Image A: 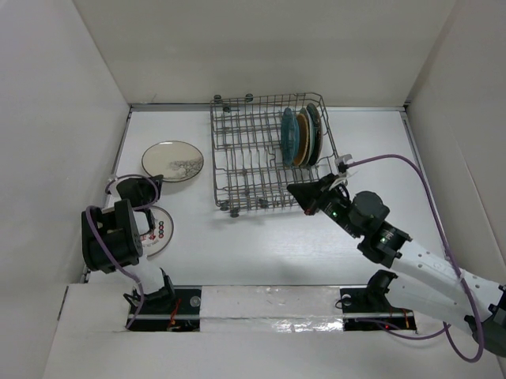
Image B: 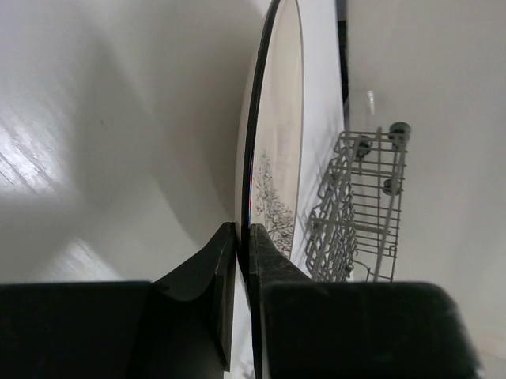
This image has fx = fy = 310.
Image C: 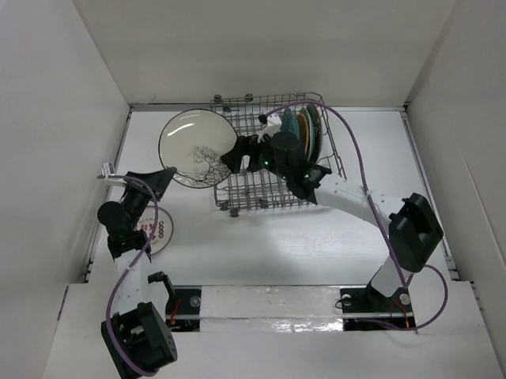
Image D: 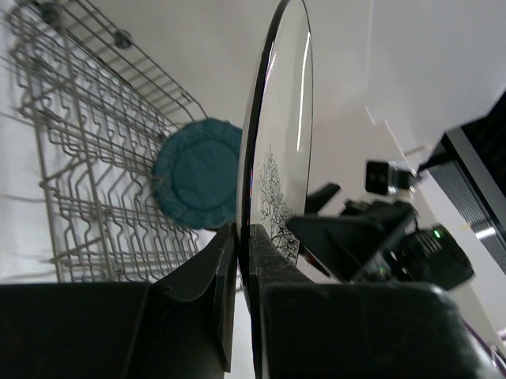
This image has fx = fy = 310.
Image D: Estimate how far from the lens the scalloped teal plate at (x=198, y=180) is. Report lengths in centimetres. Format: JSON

{"value_cm": 55.9}

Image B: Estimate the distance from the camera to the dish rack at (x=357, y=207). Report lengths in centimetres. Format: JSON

{"value_cm": 61.6}

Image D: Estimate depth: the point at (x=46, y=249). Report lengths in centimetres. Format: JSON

{"value_cm": 32.6}

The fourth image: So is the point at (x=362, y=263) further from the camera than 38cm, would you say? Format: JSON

{"value": false}

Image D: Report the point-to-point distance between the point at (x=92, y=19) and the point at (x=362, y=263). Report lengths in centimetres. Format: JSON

{"value_cm": 52.5}

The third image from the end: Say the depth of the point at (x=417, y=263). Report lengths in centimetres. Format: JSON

{"value_cm": 72.6}

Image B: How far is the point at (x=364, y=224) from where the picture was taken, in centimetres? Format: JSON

{"value_cm": 64.4}

